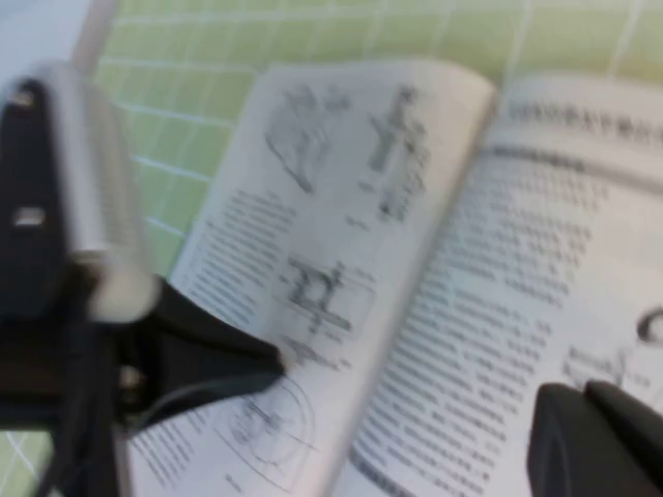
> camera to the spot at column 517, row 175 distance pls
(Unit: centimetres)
23.7 centimetres
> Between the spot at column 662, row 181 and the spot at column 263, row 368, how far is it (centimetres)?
16.4 centimetres
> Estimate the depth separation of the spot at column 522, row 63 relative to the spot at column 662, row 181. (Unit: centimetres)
6.1 centimetres
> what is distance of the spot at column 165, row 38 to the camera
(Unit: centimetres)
48.4 centimetres
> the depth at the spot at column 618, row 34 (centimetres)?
23.8 centimetres
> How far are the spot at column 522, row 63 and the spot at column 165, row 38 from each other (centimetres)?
31.5 centimetres
